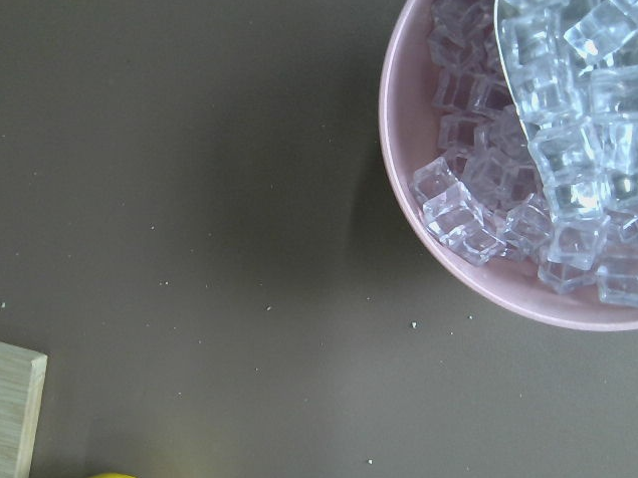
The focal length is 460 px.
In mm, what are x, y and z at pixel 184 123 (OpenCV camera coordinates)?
(-93, -80, 320)

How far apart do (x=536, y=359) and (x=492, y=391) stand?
1.42 inches

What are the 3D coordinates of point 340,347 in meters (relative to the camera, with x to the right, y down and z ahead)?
(0.015, 0.075, 0.322)

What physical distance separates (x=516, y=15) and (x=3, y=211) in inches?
13.78

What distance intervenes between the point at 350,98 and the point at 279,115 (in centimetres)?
4.9

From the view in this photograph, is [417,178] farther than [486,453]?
No

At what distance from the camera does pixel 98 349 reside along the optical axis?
335mm

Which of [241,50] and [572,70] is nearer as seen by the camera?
[572,70]

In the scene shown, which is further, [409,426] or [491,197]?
[409,426]

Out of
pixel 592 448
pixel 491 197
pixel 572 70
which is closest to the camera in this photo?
pixel 572 70

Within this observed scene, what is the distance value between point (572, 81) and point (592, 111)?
17 millimetres

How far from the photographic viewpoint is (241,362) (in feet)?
1.074

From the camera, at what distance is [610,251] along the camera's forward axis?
22.6 centimetres

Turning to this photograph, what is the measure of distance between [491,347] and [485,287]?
0.114 metres

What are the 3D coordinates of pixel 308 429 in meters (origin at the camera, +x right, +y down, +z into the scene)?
(-0.007, 0.134, 0.327)

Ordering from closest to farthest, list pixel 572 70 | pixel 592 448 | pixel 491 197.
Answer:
pixel 572 70, pixel 491 197, pixel 592 448

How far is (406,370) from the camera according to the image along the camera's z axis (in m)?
0.319

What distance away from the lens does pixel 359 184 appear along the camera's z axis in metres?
0.314

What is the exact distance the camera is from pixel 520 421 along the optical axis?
0.316 metres

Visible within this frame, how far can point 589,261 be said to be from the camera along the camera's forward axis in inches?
9.05

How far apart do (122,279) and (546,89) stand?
28.8cm

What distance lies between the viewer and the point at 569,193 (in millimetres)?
225

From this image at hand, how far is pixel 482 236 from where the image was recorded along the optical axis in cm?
25.0
